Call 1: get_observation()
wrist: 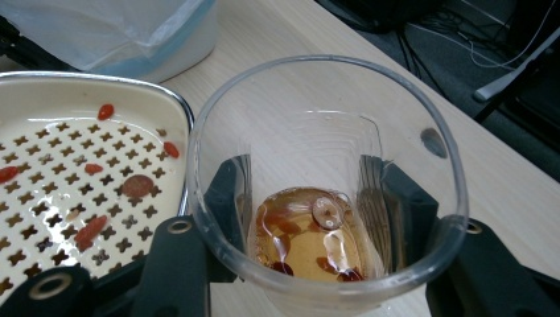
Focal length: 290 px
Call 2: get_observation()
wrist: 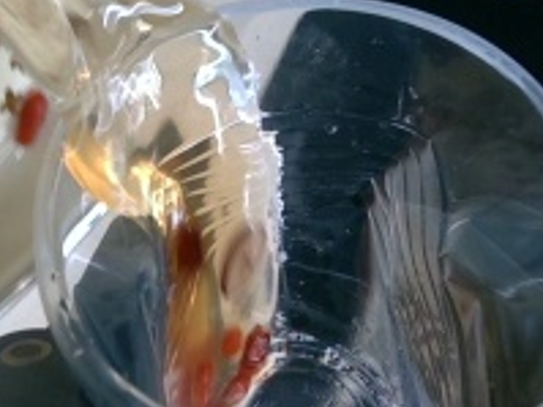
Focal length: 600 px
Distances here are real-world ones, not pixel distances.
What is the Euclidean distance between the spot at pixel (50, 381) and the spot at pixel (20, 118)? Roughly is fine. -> 0.10 meters
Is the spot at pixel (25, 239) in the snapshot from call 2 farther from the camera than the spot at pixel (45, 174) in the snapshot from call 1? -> no
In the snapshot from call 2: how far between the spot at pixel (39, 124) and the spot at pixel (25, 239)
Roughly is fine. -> 0.03 meters
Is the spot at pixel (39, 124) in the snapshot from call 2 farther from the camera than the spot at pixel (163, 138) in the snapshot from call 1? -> no
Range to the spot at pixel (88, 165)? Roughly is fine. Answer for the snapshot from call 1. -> 0.17 meters
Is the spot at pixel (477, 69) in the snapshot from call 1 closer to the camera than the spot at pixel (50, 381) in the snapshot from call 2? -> no
